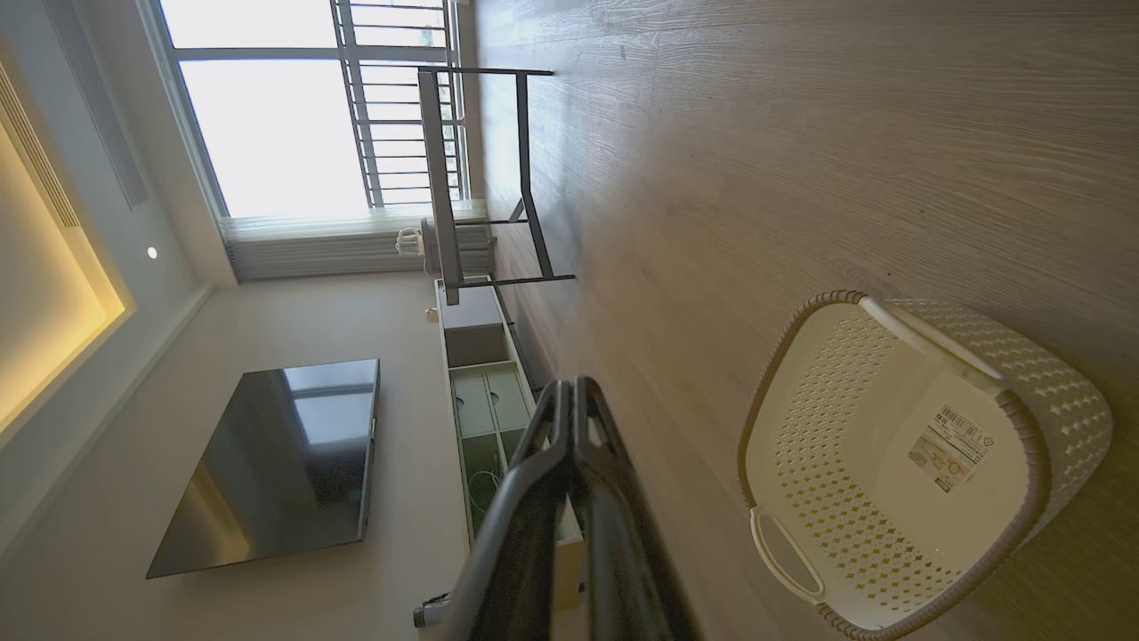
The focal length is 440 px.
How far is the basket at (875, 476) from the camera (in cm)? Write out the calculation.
Actual size ≈ 31.7 cm
Opposite edges: (787, 588), (998, 324)
Size in the image = √((998 − 787)² + (588 − 324)²) = 338 px
Distance = focal length × actual size ÷ size in the image = 440 × 31.7 ÷ 338 = 41.3 cm
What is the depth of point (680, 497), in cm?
101.7
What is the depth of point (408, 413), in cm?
228.2
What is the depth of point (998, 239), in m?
0.371
